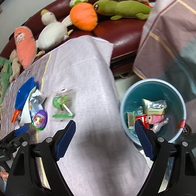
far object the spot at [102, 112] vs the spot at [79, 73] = The spot at [79, 73]
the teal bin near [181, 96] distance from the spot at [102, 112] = 27 centimeters
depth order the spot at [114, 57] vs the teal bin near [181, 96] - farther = The spot at [114, 57]
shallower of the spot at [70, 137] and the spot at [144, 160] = The spot at [70, 137]
